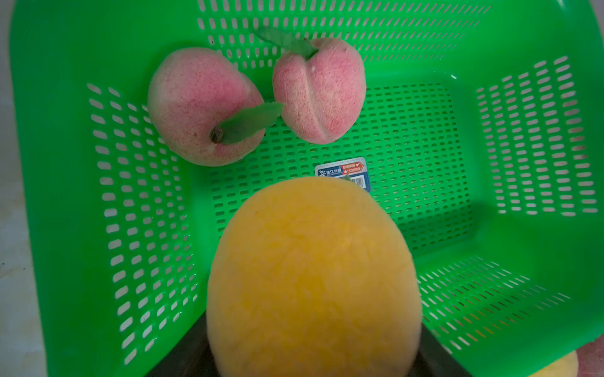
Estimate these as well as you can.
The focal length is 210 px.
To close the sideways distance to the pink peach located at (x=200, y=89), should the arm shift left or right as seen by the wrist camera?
left
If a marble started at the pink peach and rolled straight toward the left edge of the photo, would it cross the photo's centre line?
no
